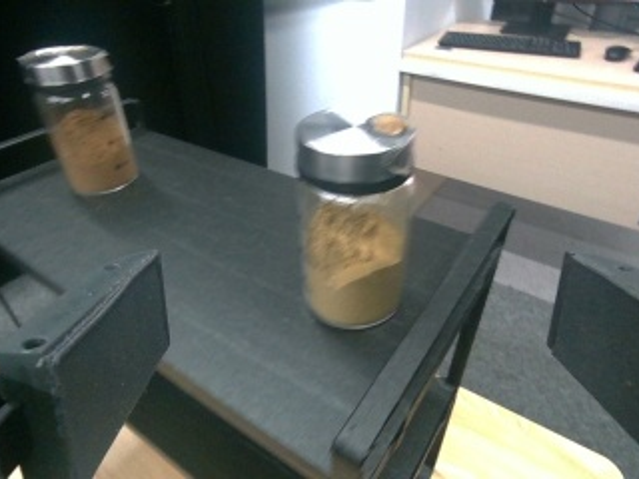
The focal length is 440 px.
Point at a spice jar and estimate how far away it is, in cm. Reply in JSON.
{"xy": [64, 70], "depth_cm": 37.3}
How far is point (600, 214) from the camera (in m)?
1.446
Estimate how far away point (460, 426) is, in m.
0.593
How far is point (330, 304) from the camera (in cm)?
27.3
